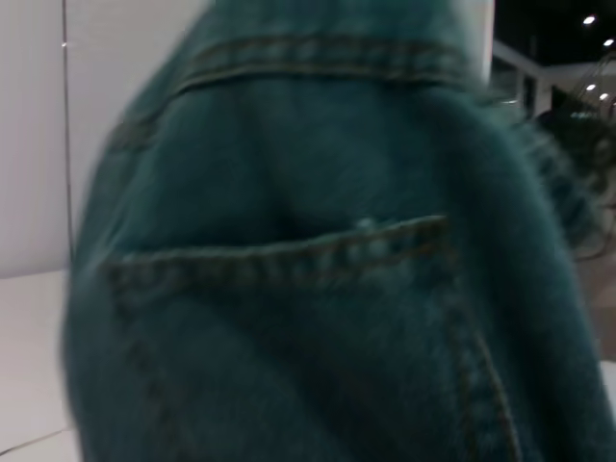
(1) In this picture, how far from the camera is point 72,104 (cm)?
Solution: 107.3 cm
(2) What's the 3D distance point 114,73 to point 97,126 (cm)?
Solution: 9.9 cm
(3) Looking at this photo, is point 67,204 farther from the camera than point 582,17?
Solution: no
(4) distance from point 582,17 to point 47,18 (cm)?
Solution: 436.2 cm
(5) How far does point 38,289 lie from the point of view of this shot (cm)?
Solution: 93.9 cm
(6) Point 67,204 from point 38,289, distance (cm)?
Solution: 22.1 cm
